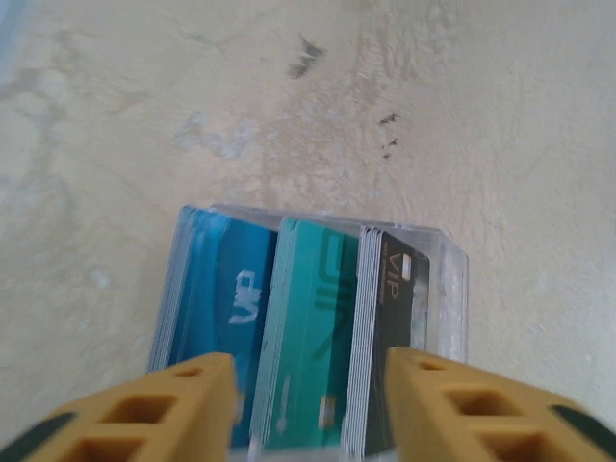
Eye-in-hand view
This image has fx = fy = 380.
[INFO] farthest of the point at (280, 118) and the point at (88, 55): the point at (88, 55)
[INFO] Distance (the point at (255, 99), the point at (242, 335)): 7 in
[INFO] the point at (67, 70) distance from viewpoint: 12 in
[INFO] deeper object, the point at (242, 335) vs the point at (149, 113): the point at (149, 113)
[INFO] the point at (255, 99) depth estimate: 10 in
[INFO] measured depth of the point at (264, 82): 10 in
